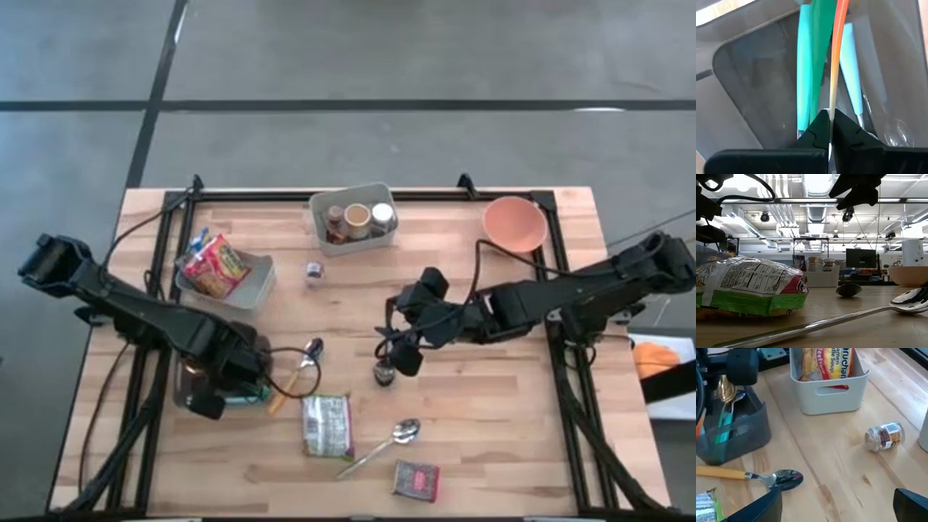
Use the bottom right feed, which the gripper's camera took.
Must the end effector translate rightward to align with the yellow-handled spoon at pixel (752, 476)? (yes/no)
no
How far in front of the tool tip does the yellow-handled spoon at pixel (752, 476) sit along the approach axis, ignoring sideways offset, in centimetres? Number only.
22.5
